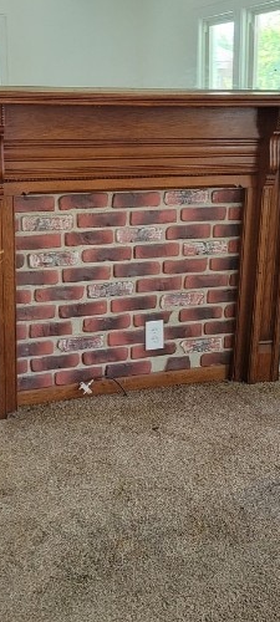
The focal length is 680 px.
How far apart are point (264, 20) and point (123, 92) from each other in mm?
657

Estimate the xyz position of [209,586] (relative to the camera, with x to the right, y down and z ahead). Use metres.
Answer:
(0.17, 0.65, 1.67)

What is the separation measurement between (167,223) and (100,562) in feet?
4.19

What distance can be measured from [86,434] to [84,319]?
1.45ft

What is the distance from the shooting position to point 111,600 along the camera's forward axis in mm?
1621

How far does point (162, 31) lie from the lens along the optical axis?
2314 millimetres

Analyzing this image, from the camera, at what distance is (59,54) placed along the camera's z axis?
222 centimetres

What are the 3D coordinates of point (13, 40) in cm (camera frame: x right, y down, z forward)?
(-41, -88, 215)

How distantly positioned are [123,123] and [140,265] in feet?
1.79

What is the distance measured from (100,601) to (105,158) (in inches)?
55.1

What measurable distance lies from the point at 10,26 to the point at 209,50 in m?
0.72

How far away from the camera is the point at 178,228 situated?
8.49 feet

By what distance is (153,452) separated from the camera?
2250 mm

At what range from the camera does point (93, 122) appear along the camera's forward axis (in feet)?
7.44

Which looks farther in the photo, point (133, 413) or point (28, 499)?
point (133, 413)

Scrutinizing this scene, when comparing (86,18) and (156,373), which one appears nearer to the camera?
(86,18)

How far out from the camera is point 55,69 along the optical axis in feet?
7.29

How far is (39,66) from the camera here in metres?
2.20

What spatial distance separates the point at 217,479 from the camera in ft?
6.91

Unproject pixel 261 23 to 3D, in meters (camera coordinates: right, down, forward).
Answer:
(0.45, -1.06, 2.42)

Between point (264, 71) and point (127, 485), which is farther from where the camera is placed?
point (264, 71)
